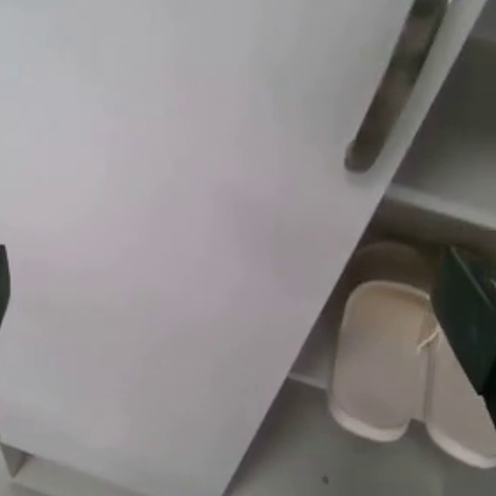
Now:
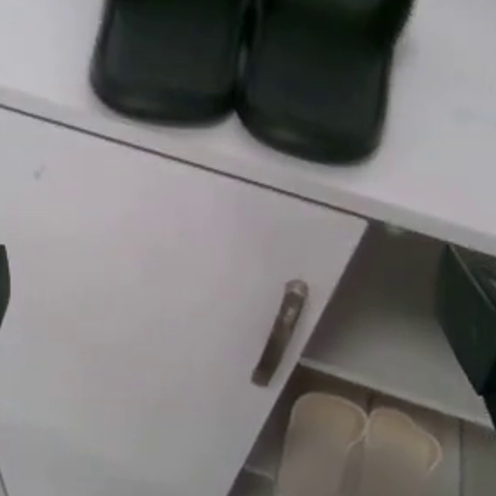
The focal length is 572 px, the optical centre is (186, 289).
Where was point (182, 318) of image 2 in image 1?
[232, 63]
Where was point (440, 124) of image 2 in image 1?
out of view
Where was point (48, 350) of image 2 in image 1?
[34, 161]
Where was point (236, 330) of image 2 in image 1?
[315, 75]
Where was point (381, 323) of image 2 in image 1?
[478, 153]
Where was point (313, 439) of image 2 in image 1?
[371, 340]
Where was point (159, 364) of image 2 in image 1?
[194, 164]
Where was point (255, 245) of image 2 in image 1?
out of view
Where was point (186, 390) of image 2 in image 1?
[230, 210]
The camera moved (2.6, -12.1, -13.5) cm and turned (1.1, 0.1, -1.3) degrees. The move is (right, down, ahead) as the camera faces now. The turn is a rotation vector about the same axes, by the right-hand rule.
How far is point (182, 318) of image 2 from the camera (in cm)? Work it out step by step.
In image 1: (232, 63)
Lens distortion: small
With the camera's turn undone = (232, 63) rotated by (-1.1, -0.1, 1.3) degrees = (236, 77)
Parallax in y = 77 − 318 = -241 px
Pixels from centre = 77 − 289 = -212 px
Depth = (focal length × move down − pixels from centre × move ahead) / parallax = (572 × (-12.1) − (-212) × (-13.5)) / (-241) = (-6921.2 − 2862) / (-241) = -9783.2 / (-241) = 40.6 cm
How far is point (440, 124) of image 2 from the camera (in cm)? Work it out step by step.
In image 1: out of view, so can't triangulate
Depth ≈ 35.3 cm
